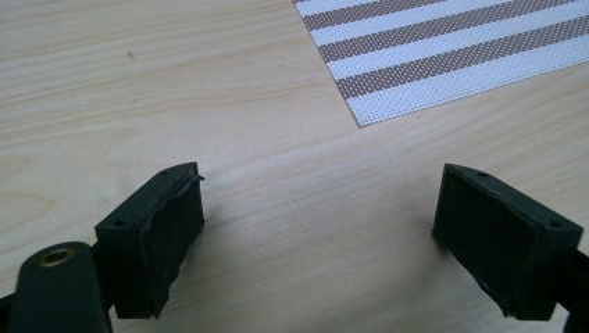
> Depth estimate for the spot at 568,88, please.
0.132 metres
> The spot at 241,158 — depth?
0.115 metres
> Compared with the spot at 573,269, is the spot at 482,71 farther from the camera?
yes
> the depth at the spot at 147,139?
0.118 metres
